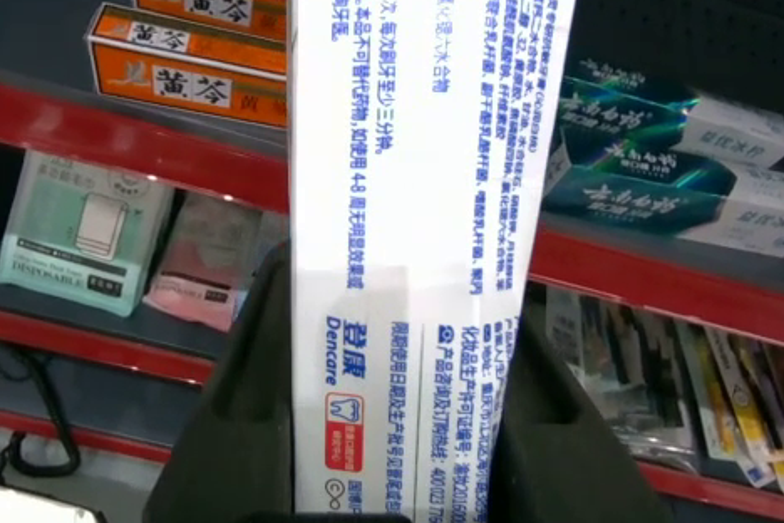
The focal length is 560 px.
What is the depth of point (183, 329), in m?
0.736
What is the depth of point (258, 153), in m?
0.361
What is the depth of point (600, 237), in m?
0.396
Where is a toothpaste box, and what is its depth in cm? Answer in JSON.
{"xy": [630, 185], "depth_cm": 36.9}
